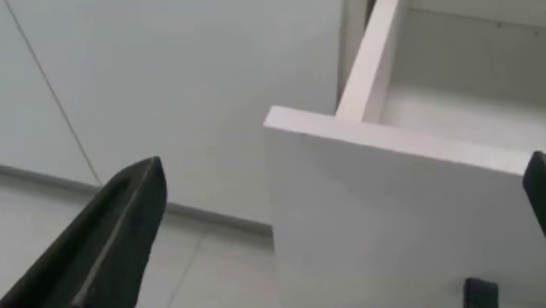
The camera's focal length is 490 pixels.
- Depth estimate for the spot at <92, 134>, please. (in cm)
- 67.6 cm
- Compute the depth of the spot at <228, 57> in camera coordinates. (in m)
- 0.519 m
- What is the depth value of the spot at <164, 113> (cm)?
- 60.4 cm
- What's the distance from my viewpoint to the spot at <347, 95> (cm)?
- 33.2 cm
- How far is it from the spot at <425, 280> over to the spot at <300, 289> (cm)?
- 10.1 cm
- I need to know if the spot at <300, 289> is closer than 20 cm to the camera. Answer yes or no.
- no
